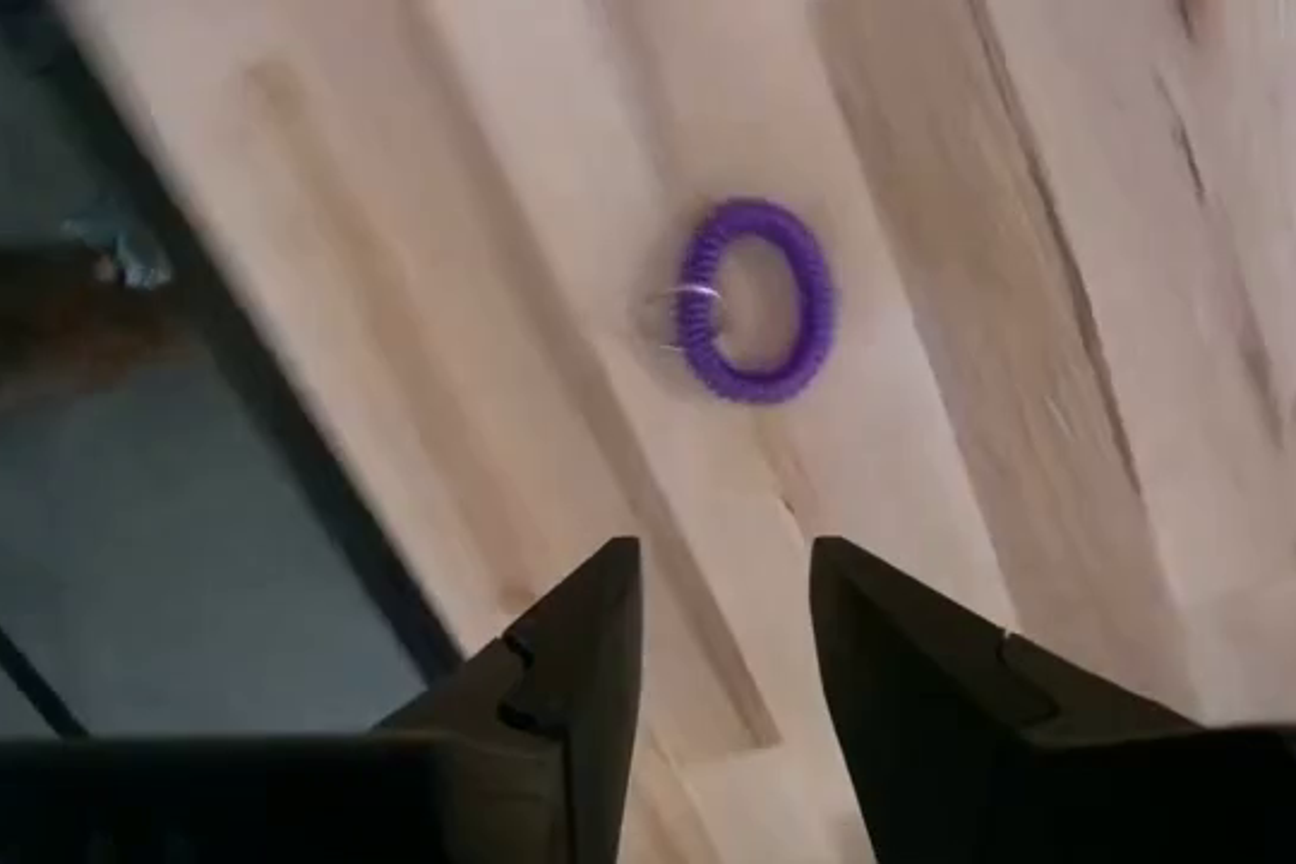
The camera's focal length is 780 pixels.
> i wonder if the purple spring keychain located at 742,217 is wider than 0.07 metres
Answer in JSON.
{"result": false}
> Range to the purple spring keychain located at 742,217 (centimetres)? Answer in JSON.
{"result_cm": 21.2}
